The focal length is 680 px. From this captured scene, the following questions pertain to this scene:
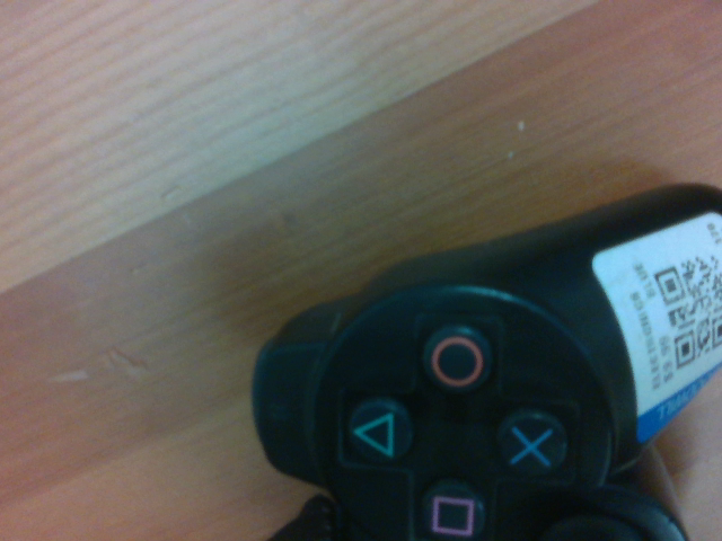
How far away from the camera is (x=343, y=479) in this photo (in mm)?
108

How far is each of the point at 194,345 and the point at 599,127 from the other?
9.6cm

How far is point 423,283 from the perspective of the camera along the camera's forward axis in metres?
0.101

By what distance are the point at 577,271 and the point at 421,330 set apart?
0.026 metres

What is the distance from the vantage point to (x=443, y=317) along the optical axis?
3.92 inches

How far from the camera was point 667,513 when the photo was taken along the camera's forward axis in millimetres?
102

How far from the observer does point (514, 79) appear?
13.8 centimetres

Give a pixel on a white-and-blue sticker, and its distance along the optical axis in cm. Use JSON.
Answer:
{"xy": [665, 322], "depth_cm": 10.5}

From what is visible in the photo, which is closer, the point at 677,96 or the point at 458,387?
the point at 458,387

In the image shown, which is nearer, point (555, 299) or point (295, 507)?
point (555, 299)

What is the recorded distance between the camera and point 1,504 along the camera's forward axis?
6.06 inches

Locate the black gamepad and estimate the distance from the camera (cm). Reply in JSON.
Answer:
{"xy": [452, 303], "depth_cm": 9.9}

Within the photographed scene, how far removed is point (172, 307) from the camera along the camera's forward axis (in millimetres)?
146

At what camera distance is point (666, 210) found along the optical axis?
116mm

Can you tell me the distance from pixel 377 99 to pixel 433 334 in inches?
2.30

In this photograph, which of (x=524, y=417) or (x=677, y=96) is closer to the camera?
(x=524, y=417)

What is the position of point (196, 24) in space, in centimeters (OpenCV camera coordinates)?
(-3.2, -4.7, 13.5)

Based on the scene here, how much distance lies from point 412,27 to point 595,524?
95 millimetres

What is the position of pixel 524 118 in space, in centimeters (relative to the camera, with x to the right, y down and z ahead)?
(3.3, -2.9, 14.0)
